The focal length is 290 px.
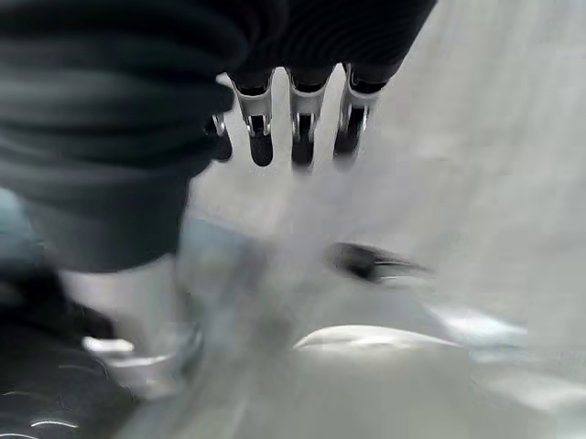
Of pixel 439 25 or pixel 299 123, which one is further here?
pixel 439 25

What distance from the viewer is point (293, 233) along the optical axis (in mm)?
642

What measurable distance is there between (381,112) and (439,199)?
0.742 feet

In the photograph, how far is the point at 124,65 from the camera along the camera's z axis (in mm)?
45

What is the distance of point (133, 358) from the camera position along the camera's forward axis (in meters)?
0.166

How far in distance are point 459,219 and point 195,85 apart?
59.3 centimetres

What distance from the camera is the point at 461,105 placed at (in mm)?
571

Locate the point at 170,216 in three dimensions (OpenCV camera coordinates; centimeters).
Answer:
(-3.0, -0.5, 7.9)

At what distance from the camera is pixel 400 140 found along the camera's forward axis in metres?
0.599

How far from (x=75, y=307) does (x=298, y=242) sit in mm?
517

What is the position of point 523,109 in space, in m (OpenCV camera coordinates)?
(0.452, -0.229, 0.533)

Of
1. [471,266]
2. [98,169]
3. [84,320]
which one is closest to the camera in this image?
[98,169]

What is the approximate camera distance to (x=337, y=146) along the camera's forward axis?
0.163 metres

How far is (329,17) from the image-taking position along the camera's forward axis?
0.065 m

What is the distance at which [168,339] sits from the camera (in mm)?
170

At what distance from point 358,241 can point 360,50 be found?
53.9 cm

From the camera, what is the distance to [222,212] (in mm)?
723

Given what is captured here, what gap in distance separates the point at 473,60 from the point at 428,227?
0.351 m

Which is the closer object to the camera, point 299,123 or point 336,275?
point 299,123

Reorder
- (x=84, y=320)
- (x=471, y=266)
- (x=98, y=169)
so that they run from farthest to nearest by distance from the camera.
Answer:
(x=471, y=266) → (x=84, y=320) → (x=98, y=169)

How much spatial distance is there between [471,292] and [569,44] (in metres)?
0.501

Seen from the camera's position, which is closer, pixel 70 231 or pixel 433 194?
pixel 70 231

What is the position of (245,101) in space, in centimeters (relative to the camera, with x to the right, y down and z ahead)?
(-1.5, -6.1, 13.5)
